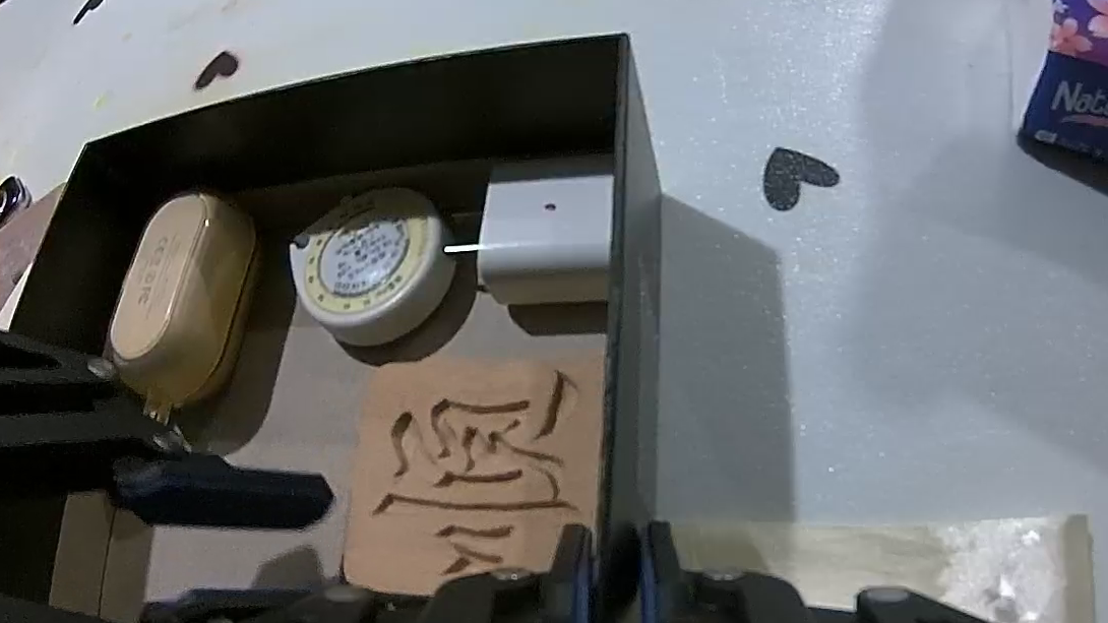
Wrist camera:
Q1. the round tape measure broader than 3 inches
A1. no

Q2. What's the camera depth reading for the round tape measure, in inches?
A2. 8.9 inches

